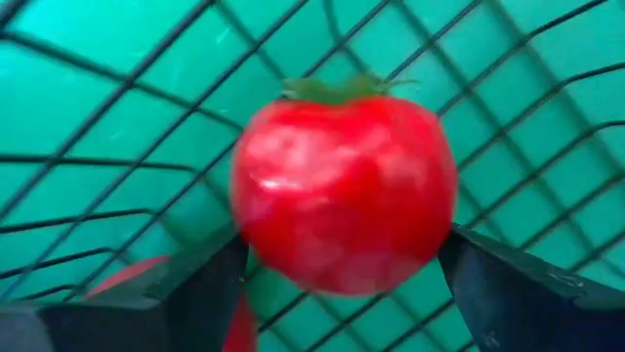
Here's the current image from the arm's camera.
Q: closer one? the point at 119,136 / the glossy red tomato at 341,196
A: the glossy red tomato at 341,196
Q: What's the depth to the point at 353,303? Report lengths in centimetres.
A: 15.5 cm
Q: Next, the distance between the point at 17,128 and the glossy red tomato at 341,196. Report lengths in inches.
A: 6.1 in
